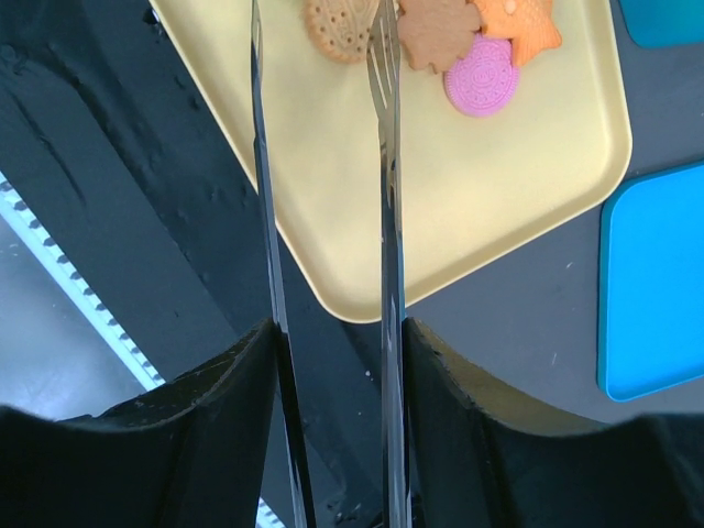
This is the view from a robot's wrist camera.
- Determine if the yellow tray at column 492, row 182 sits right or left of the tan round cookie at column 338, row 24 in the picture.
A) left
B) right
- B)
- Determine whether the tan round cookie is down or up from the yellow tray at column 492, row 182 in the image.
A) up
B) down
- A)
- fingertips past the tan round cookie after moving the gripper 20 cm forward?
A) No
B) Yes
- B)
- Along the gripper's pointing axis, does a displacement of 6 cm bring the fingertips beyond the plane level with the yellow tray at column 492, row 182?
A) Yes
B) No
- B)
